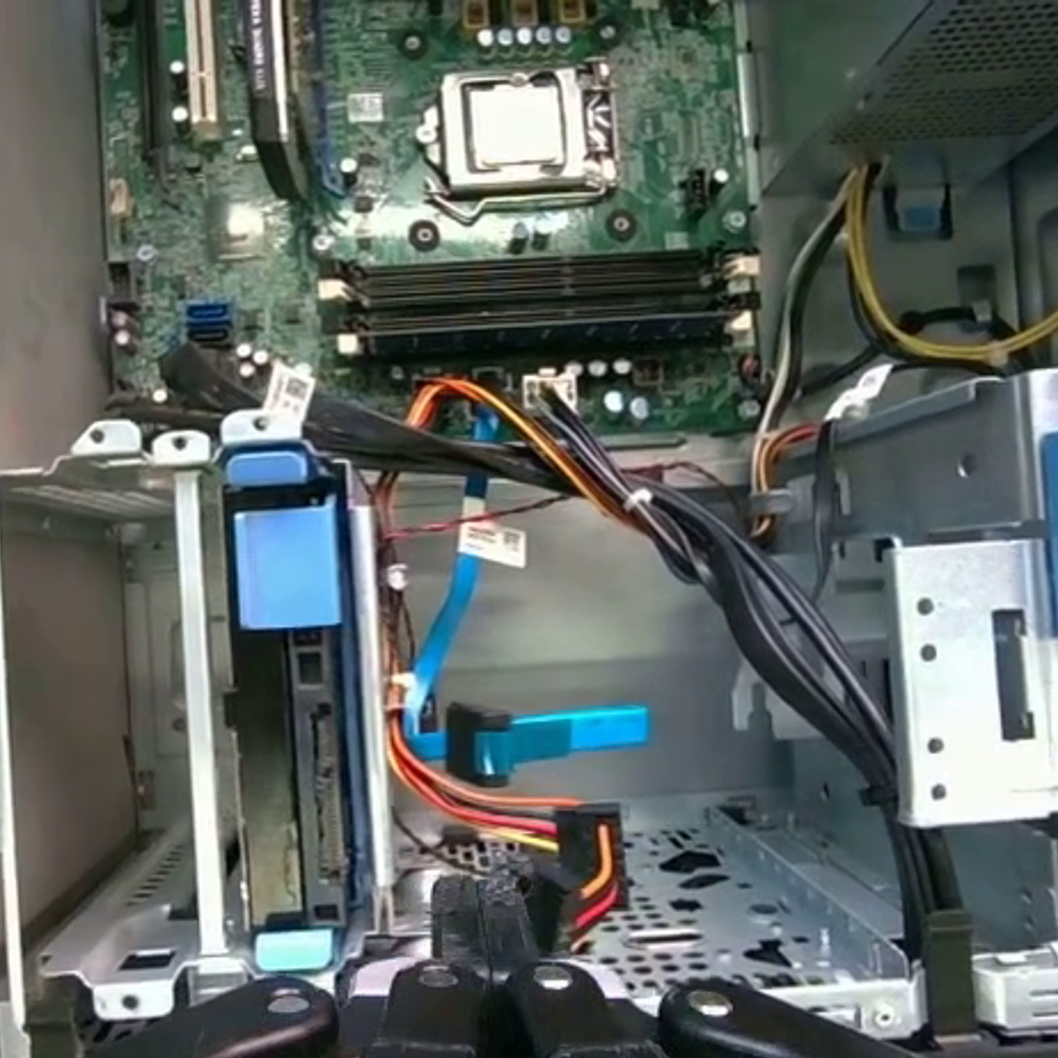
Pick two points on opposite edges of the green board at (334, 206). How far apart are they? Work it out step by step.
True size ≈ 24.2 cm
Endpoints: (108, 206), (747, 206)
Size in the image = 747 − 108 = 639 px
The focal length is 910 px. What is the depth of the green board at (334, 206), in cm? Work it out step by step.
Depth = focal length × true size / size in the image = 910 × 24.2 / 639 = 34.5 cm
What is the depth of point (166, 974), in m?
0.20
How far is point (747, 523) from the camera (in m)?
0.34
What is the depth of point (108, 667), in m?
0.33
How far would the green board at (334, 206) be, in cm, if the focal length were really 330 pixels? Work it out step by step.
Depth = focal length × true size / size in the image = 330 × 24.2 / 639 = 12.5 cm
